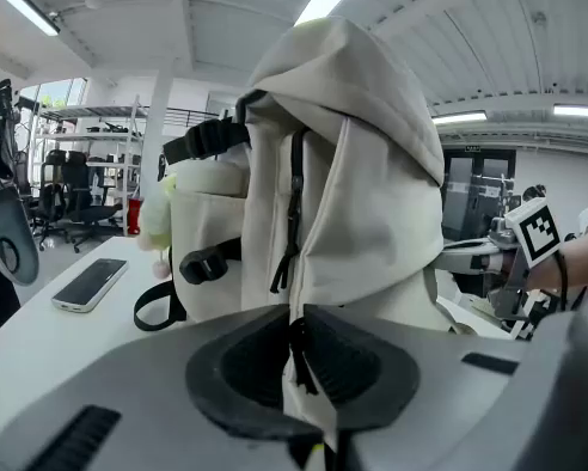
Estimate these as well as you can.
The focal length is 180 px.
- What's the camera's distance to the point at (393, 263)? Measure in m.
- 0.150 meters.
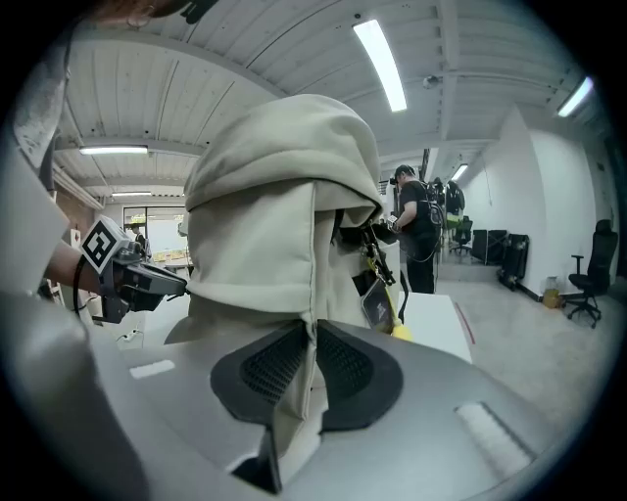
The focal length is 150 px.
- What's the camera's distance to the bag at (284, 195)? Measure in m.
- 0.110 meters.
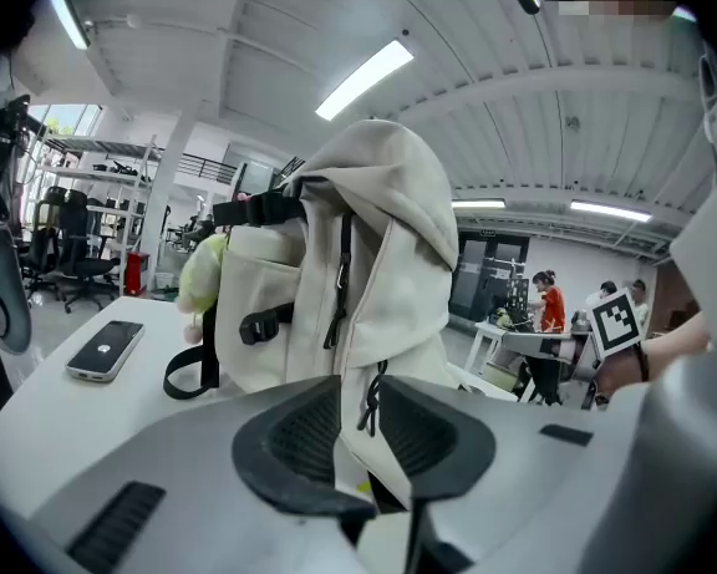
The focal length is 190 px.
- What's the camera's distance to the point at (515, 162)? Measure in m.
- 1.798 meters.
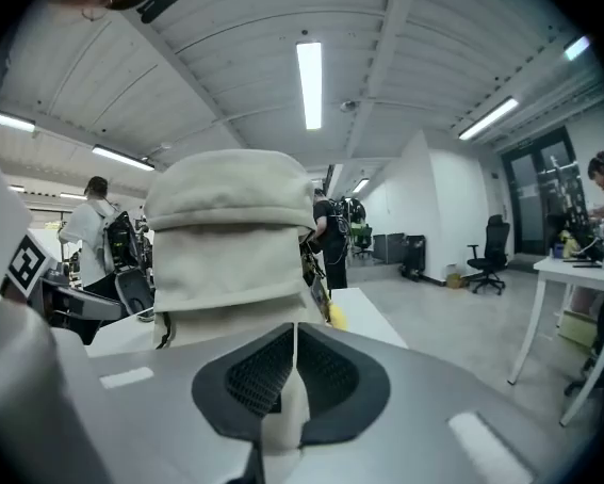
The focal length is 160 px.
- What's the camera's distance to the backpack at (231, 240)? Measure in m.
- 0.201 meters.
